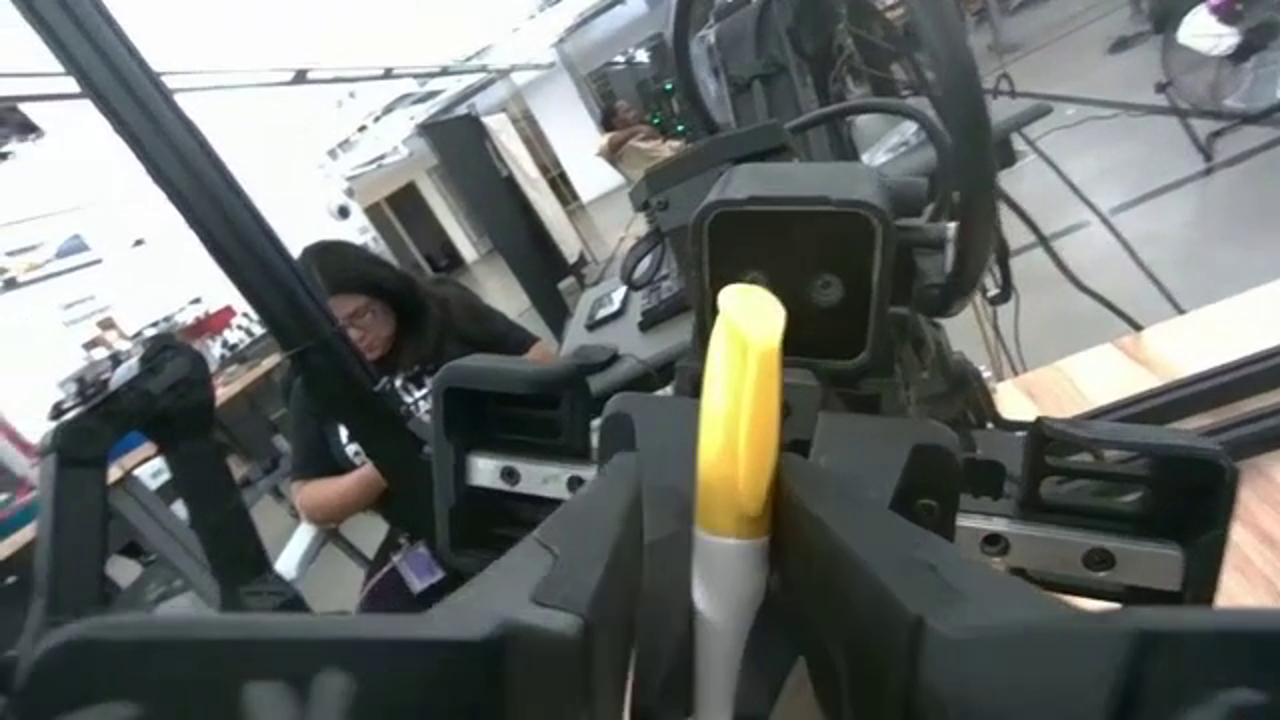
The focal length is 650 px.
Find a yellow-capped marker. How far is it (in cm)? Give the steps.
Pixel: (741, 411)
Edges: (696, 500), (770, 504)
Size in pixels = sqrt((770 - 696)^2 + (504 - 500)^2) = 74 px
Real size: about 1.1 cm
Distance = focal length * real size / size in pixels = 650 * 1.1 / 74 = 9.7 cm
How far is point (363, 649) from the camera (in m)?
0.036
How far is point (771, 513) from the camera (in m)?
0.098
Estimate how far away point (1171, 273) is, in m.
1.987
